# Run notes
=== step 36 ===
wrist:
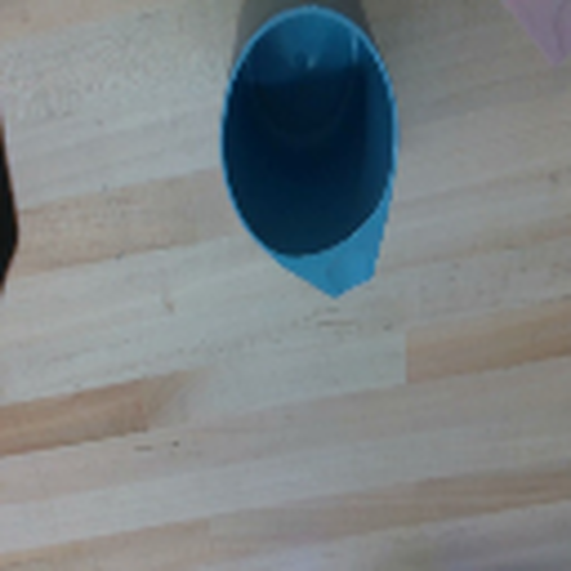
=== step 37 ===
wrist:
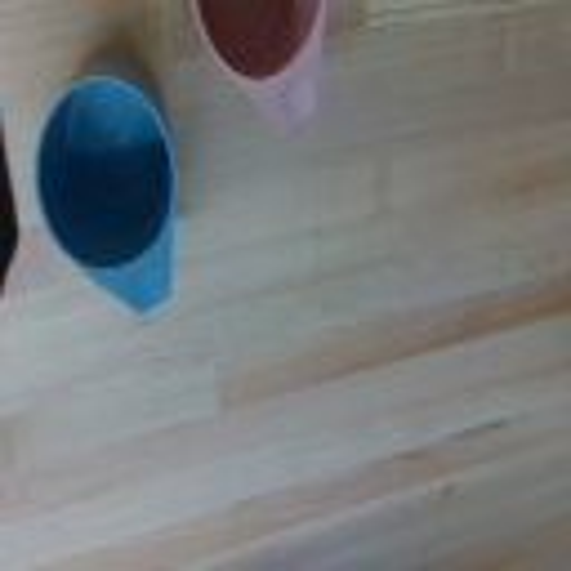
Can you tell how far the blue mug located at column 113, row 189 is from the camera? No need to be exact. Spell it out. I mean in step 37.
forty-three centimetres
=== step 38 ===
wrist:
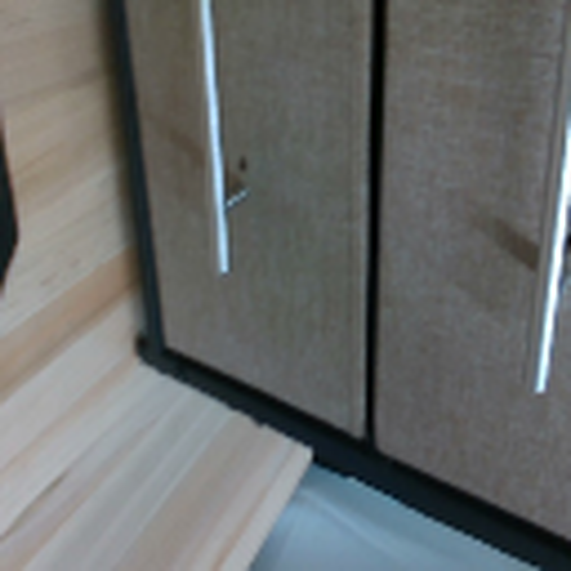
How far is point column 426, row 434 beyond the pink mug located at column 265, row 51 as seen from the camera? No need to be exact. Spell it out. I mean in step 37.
eighteen centimetres
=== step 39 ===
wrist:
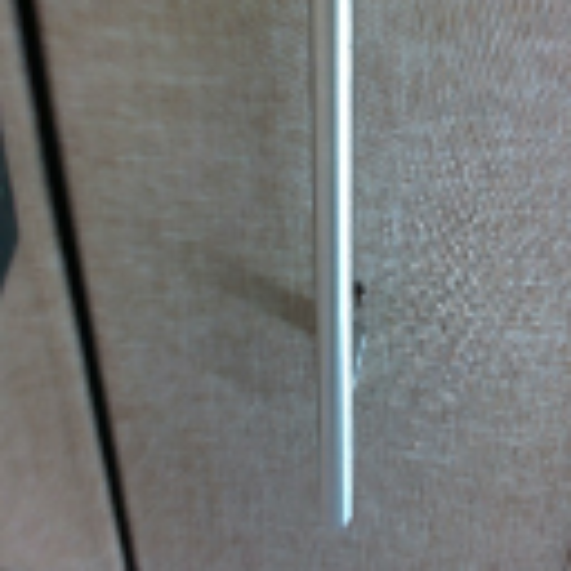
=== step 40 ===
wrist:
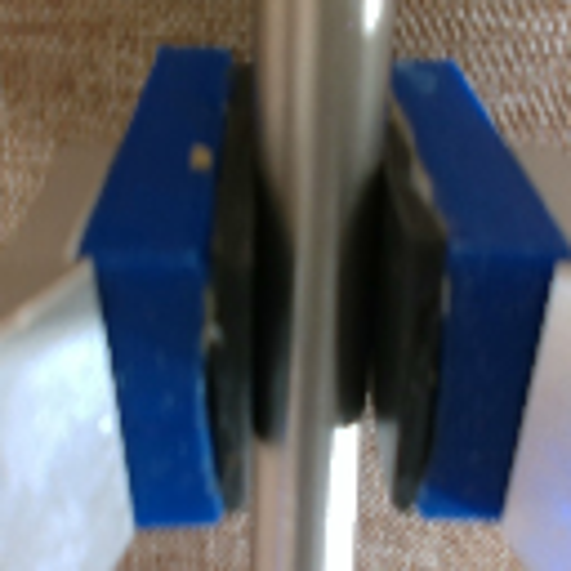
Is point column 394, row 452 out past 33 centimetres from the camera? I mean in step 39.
no
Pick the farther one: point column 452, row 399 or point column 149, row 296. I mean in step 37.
point column 452, row 399
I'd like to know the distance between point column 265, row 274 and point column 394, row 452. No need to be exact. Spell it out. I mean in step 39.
eight centimetres
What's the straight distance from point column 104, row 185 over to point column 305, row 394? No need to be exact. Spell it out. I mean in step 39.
nine centimetres
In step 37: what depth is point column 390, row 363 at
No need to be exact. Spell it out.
fifty-three centimetres
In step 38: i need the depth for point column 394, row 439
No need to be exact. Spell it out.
forty centimetres
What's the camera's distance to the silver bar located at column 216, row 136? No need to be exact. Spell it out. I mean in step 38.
forty-one centimetres
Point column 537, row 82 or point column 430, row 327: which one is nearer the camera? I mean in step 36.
point column 537, row 82
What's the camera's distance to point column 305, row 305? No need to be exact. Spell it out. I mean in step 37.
forty-nine centimetres
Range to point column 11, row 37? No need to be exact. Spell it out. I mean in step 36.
thirty-three centimetres
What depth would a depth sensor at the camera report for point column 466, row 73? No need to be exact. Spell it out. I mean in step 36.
thirty-four centimetres
